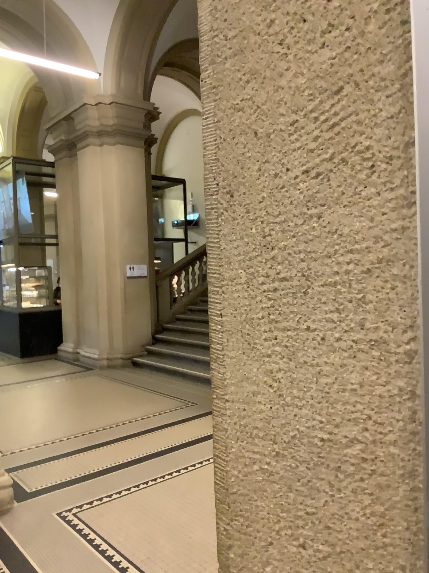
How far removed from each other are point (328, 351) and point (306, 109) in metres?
0.17

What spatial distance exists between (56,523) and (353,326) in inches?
135

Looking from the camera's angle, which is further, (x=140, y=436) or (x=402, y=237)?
(x=140, y=436)

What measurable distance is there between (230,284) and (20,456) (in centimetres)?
448

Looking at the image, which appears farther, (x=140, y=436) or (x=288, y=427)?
(x=140, y=436)

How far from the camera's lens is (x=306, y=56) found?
0.34 meters

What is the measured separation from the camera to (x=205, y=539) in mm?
2941

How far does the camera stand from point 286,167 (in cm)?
36

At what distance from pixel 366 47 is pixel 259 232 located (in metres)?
0.15

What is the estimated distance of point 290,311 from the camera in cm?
37

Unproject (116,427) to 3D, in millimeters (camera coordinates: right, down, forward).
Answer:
(-1011, 1526, 4965)

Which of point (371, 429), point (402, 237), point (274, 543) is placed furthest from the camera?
point (274, 543)

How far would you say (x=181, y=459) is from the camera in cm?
414

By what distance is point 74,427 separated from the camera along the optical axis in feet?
16.3

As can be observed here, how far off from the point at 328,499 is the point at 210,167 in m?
0.30

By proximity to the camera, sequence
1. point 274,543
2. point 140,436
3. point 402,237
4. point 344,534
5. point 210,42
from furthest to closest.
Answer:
point 140,436
point 210,42
point 274,543
point 344,534
point 402,237

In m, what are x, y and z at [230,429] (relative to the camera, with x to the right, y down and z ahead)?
(0.01, 0.13, 0.42)

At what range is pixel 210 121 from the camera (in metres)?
0.44

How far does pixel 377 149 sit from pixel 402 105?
0.03 m

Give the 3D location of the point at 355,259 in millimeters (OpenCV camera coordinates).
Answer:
(95, -14, 320)

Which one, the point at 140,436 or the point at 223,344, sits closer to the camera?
the point at 223,344

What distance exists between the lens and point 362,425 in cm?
32

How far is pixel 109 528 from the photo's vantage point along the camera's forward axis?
3092mm
